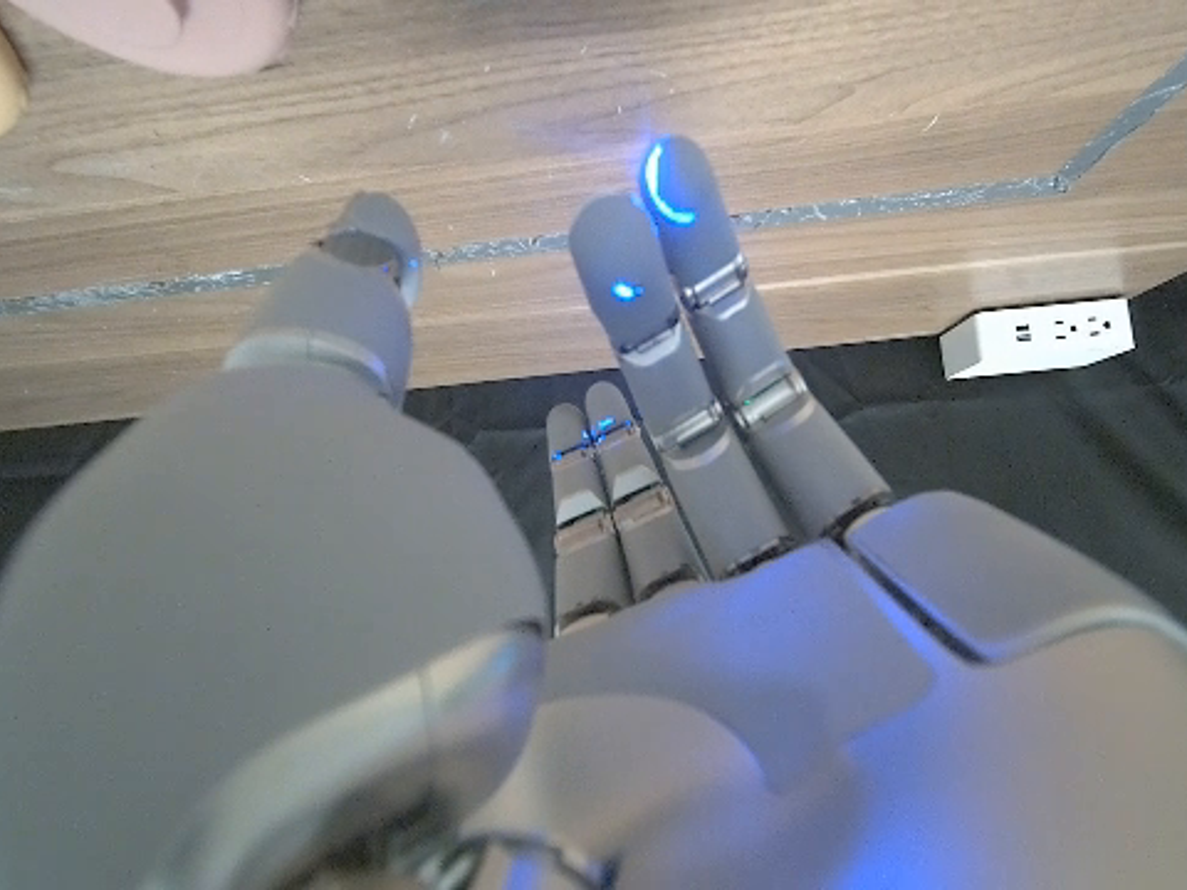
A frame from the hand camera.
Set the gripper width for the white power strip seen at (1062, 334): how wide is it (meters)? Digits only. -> 0.057
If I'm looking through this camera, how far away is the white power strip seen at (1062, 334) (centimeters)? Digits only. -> 51.1
